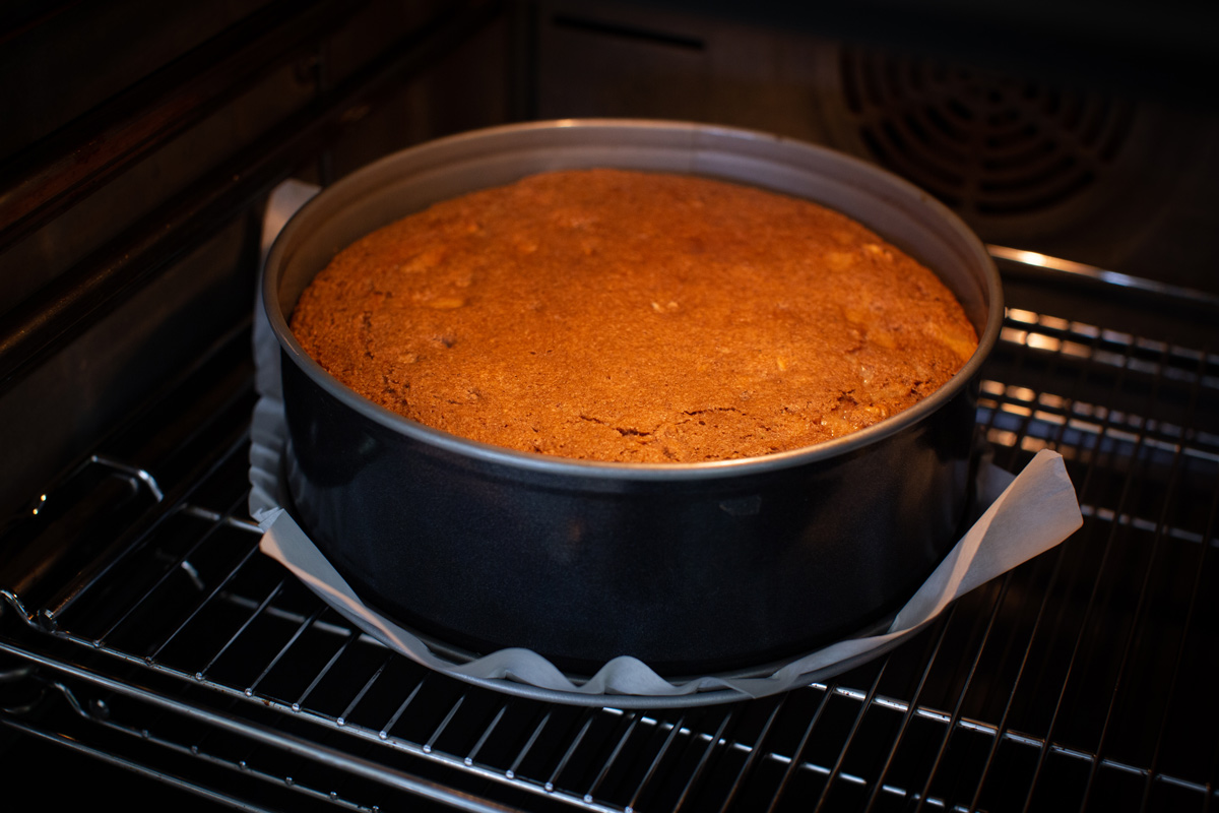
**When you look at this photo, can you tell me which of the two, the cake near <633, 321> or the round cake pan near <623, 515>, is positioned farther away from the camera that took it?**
the cake

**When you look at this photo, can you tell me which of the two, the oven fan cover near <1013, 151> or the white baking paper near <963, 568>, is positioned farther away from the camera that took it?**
the oven fan cover

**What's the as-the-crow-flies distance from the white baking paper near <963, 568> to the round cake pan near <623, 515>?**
13.2 centimetres

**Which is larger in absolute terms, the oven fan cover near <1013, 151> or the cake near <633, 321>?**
the cake

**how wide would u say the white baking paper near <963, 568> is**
28.3 centimetres

